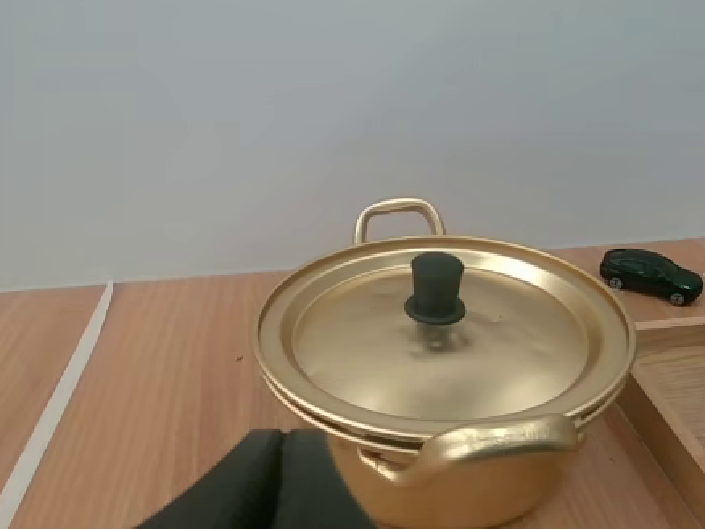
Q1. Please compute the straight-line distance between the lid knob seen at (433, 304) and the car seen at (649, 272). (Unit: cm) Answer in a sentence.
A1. In the real scene, the lid knob seen at (433, 304) and the car seen at (649, 272) are separated by 23.1 centimetres, point to point.

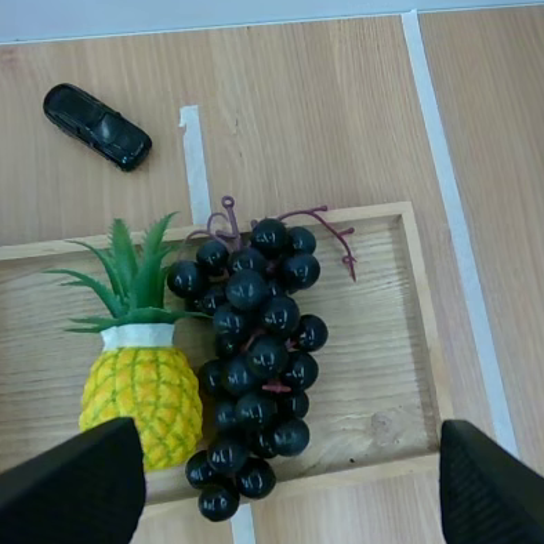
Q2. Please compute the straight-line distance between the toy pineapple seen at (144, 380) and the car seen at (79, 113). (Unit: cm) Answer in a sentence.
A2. In the real scene, the toy pineapple seen at (144, 380) and the car seen at (79, 113) are separated by 18.1 centimetres, point to point.

